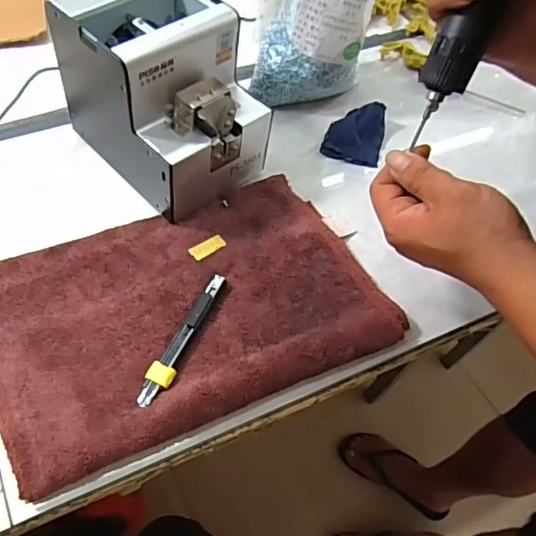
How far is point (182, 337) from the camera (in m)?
0.400
